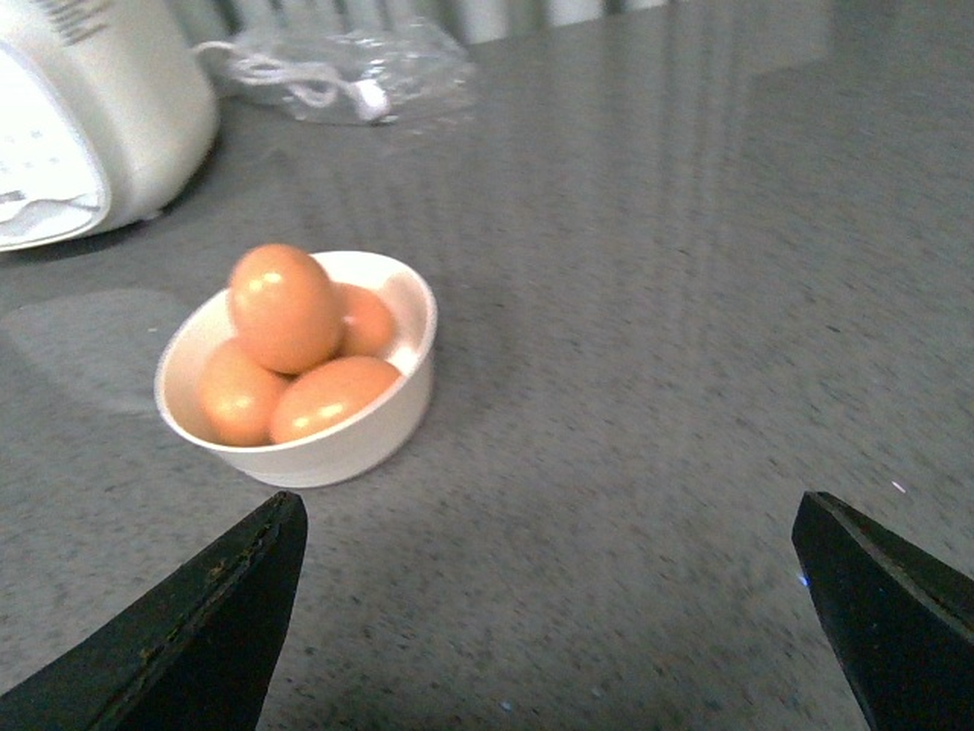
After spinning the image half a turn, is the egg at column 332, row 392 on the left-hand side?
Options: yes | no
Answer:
no
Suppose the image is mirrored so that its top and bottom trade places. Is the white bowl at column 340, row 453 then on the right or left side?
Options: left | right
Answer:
left
